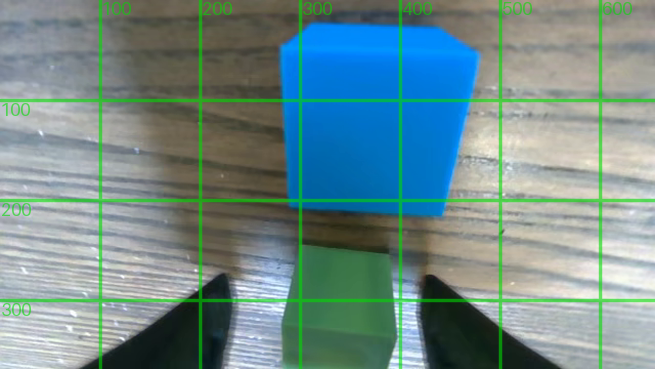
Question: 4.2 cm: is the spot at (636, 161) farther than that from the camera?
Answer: yes

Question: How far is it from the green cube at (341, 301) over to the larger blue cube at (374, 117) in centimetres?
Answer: Somewhere around 5.0 cm.

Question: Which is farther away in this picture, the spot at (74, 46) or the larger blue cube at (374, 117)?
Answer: The spot at (74, 46) sits farther back.

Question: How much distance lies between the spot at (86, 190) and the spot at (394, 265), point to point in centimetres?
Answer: Estimated: 9.0 cm.

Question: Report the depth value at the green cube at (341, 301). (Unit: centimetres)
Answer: 8.1 cm or so.

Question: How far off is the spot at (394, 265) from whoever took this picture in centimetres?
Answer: It's roughly 9.7 cm from the lens.

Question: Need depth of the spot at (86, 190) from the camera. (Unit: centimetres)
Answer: Maybe 9.3 cm.

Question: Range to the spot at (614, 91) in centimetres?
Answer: Depth: 6.8 cm.

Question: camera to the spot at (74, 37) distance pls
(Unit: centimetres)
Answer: The depth is 7.2 cm.

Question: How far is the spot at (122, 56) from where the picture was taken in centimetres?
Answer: Roughly 7.4 cm from the viewpoint.

